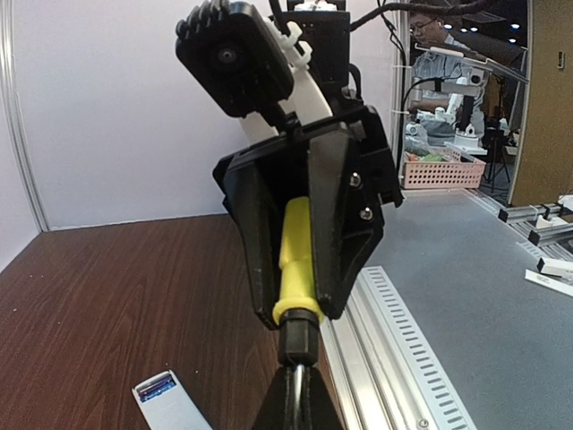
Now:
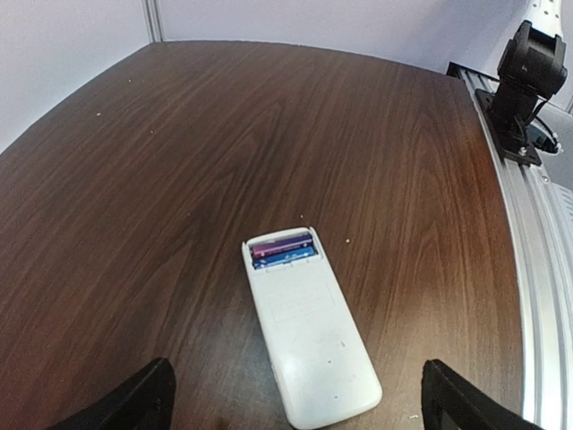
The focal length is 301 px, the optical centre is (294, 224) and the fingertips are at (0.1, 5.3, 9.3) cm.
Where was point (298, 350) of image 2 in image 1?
out of view
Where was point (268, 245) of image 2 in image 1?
[147, 386]
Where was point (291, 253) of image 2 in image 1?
[161, 388]
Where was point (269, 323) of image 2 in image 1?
out of view
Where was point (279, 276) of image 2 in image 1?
[156, 403]
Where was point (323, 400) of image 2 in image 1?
out of view
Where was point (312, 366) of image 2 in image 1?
out of view
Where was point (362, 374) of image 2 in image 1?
out of view
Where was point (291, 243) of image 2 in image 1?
[160, 382]
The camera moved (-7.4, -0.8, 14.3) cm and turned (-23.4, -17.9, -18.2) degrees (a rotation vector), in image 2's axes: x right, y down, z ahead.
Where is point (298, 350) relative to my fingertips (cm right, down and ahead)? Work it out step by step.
In image 1: out of view, so can't triangulate
Depth by eye ≈ 15.8 cm
Right of the camera ≈ 0.2 cm
Down from the camera ≈ 7.1 cm
From the fingertips = (right, down, depth) − fingertips = (0.2, 7.1, 15.8) − (0.1, 5.3, 9.3) = (0.1, 1.8, 6.5) cm
Between the fingers? no
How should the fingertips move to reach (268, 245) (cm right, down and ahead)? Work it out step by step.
In image 1: (147, 386)
Lens distortion: too large to triangulate
Depth by eye ≈ 20.9 cm
Right of the camera = (x − centre x) × depth ÷ focal length = (268 − 294) × 20.9 ÷ 301 = -1.8 cm
Down from the camera = (y − centre y) × depth ÷ focal length = (245 − 224) × 20.9 ÷ 301 = 1.5 cm
From the fingertips = (right, down, depth) − fingertips = (-1.8, 1.5, 20.9) − (0.1, 5.3, 9.3) = (-1.9, -3.8, 11.6) cm
Between the fingers? no
